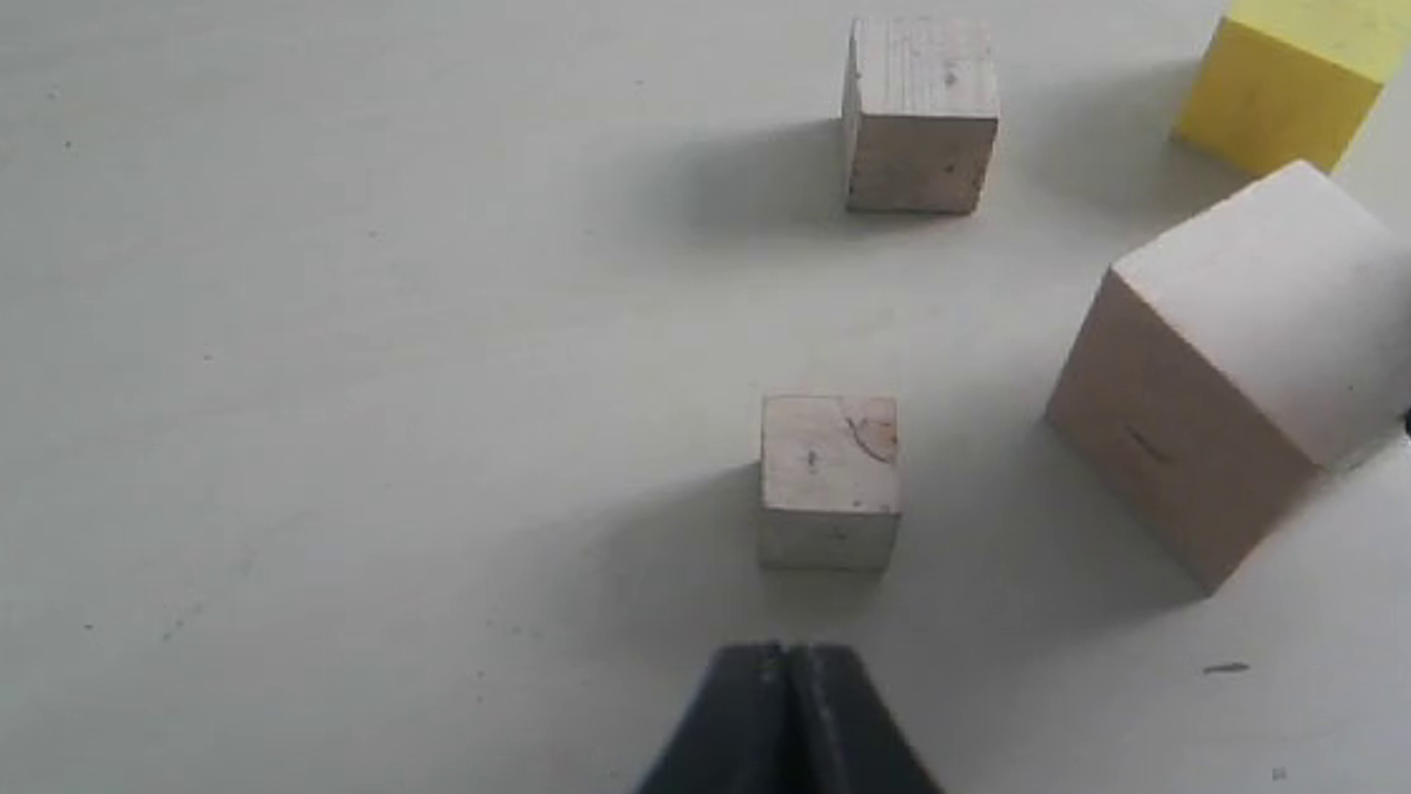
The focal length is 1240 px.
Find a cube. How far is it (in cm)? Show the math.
Position in the image: (1319, 34)
Opposite edges: (1222, 23), (1373, 98)
Span in the image = sqrt((1373 - 1222)**2 + (98 - 23)**2) = 169 px
Real span ~ 5.7 cm
Distance from the camera = focal length * real span / span in the image = 1240 * 5.7 / 169 = 41.8 cm
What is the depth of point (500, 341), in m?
0.42
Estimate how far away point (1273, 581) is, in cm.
38.7
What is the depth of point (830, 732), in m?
0.10
